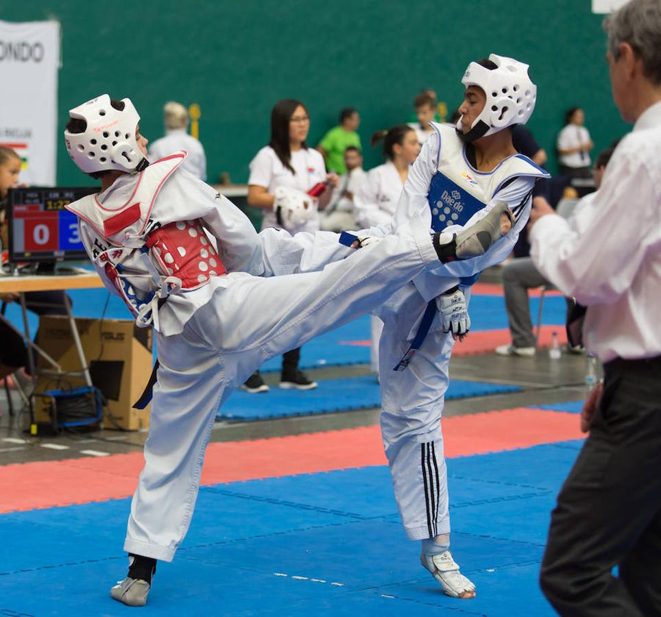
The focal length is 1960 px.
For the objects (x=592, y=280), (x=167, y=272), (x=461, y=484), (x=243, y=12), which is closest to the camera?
(x=592, y=280)

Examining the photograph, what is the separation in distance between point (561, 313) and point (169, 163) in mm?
15647

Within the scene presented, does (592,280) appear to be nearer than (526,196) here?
Yes

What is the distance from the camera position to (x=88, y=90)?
27.2 m

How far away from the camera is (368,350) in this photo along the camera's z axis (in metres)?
17.7

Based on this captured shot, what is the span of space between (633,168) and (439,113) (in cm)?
2966

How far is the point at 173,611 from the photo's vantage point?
6.83 m

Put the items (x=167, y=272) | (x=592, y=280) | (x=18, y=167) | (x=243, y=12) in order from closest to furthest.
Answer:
(x=592, y=280) < (x=167, y=272) < (x=18, y=167) < (x=243, y=12)

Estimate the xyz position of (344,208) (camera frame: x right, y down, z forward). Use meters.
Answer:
(0.19, -1.36, 26.55)

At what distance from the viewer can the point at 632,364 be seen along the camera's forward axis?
4672mm

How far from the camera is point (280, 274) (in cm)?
747

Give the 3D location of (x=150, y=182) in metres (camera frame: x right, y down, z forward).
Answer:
(-0.64, -0.45, 6.92)

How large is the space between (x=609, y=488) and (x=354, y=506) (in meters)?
4.83

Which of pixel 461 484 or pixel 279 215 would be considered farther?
pixel 279 215

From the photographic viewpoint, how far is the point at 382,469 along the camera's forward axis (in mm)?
10793

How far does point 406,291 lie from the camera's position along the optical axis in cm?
717

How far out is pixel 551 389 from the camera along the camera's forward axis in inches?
595

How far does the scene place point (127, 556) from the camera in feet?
25.8

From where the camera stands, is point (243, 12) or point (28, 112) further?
point (243, 12)

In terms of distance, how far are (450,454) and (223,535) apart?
10.4 feet

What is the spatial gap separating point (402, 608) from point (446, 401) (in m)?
7.14

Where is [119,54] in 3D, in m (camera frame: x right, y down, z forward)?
(-2.99, -3.60, 27.73)

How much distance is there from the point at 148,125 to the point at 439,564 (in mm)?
21452
